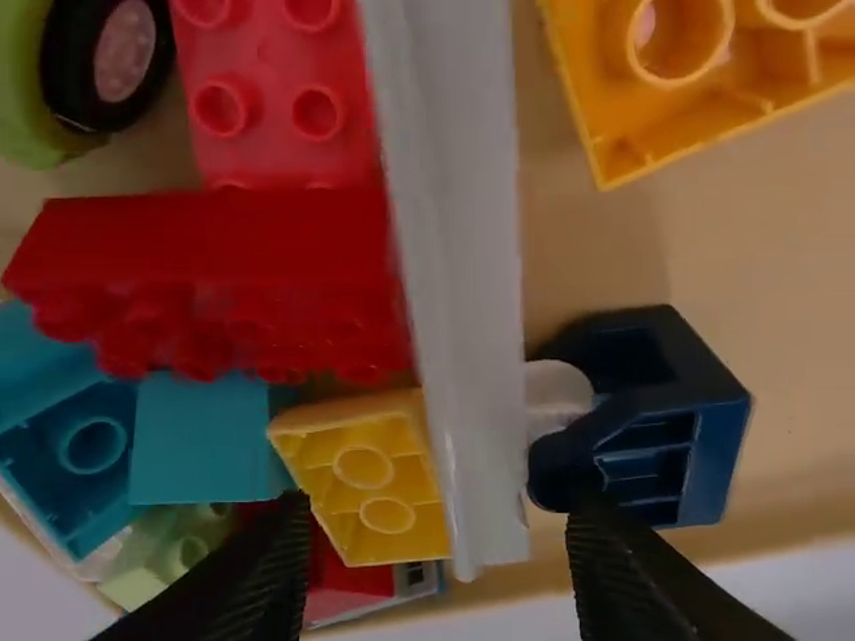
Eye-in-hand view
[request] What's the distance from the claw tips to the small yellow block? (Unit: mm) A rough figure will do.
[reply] 21 millimeters.
